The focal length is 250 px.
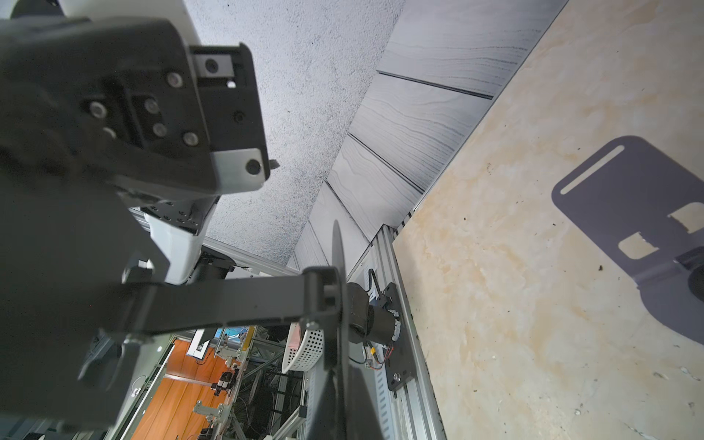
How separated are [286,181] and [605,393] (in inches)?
24.32

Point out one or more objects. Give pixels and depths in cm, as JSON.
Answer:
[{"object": "plate", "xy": [605, 194], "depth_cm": 24.4}]

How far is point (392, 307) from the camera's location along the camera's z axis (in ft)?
1.586

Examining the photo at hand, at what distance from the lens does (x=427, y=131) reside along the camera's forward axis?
567 mm

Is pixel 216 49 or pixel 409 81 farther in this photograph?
pixel 409 81

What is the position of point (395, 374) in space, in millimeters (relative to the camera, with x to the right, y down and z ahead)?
(82, 221, 417)

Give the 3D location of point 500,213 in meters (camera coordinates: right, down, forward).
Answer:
(0.215, -0.027, 0.345)

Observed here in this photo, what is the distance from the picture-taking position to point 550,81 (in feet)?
1.128

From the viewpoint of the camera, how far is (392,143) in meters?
0.582

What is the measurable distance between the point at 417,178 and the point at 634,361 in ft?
1.618

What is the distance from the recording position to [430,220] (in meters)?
0.485

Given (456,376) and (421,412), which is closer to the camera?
(456,376)

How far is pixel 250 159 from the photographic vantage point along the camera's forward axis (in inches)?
4.59

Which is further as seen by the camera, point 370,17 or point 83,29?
point 370,17

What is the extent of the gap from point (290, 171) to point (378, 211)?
0.255m

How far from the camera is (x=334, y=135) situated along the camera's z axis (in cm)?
57.2

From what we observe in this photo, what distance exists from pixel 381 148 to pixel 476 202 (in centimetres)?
27.3

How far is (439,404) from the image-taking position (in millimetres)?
334
